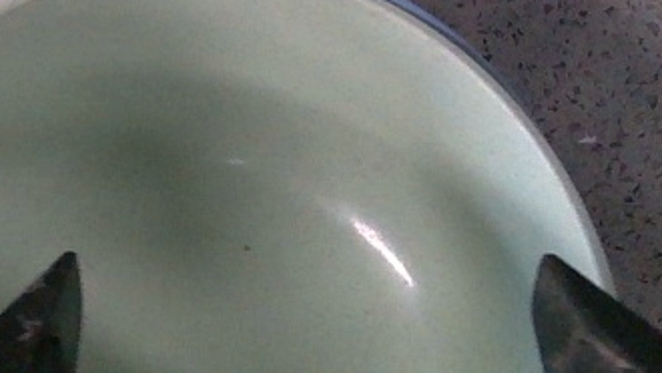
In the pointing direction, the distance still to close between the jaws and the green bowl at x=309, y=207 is 7.9 centimeters.
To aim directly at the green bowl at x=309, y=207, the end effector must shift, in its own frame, down.
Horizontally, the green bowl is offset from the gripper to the right.
